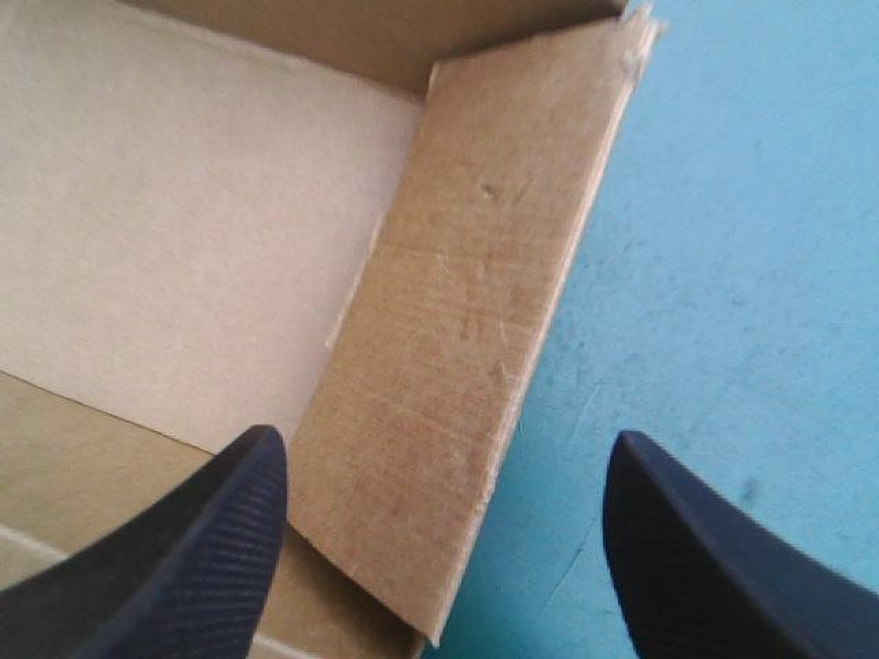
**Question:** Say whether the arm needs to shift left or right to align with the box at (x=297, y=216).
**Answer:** I'm going with left.

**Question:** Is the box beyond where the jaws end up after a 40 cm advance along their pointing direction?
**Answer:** no

